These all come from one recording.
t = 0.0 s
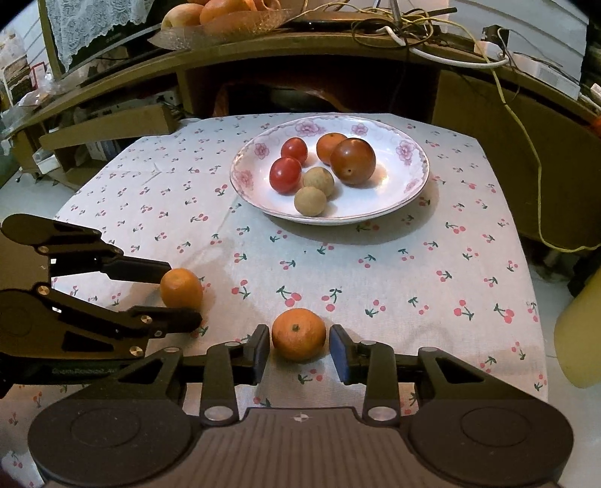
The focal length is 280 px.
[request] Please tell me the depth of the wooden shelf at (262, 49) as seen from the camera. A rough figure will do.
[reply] Roughly 29 centimeters.
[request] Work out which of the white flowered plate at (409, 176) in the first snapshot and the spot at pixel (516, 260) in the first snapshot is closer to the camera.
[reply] The spot at pixel (516, 260) in the first snapshot is closer.
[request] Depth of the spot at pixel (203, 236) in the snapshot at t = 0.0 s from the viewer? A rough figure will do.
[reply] I'd say 24 centimeters.
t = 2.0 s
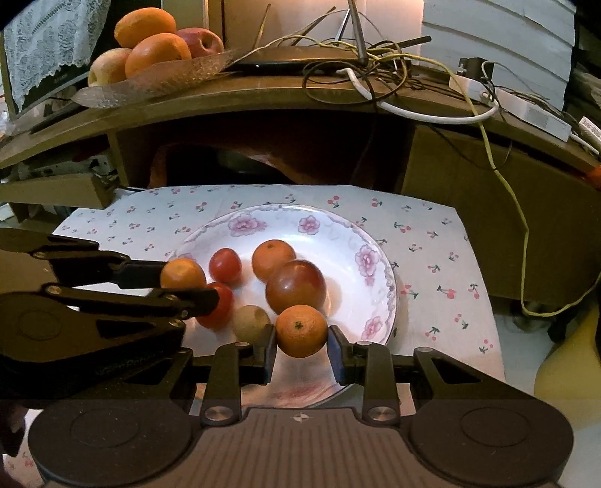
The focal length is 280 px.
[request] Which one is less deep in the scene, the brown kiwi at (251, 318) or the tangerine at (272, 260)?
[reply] It's the brown kiwi.
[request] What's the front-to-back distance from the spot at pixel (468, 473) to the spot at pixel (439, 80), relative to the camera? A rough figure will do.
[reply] Roughly 40 centimeters.
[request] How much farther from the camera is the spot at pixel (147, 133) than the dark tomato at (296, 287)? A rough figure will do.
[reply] Looks like 17 centimeters.
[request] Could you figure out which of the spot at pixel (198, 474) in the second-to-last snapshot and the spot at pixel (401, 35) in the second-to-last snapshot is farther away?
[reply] The spot at pixel (401, 35) in the second-to-last snapshot is farther.
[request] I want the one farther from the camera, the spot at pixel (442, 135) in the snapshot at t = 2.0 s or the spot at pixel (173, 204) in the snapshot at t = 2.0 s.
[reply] The spot at pixel (173, 204) in the snapshot at t = 2.0 s is deeper.
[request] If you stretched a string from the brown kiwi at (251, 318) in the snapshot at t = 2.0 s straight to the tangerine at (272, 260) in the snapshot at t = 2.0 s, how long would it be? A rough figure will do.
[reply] About 5 centimeters apart.
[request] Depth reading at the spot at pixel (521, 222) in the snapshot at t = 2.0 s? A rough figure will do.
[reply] I'd estimate 27 centimeters.
